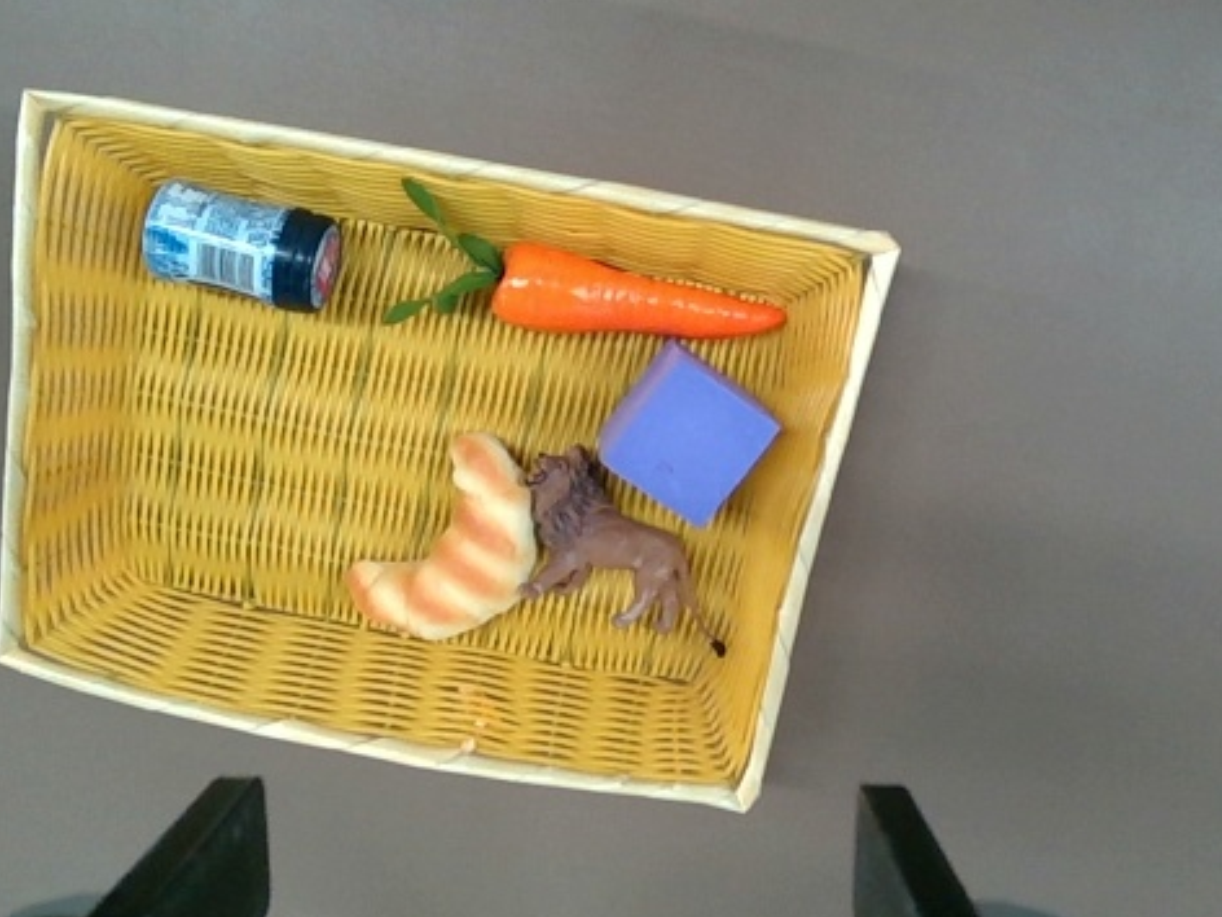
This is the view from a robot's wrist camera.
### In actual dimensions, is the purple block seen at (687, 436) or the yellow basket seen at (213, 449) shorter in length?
the purple block

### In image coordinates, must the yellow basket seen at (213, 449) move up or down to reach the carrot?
up

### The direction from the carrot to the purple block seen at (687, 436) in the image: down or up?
down

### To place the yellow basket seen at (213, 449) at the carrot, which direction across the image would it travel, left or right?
right

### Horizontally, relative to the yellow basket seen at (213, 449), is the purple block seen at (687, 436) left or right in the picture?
right

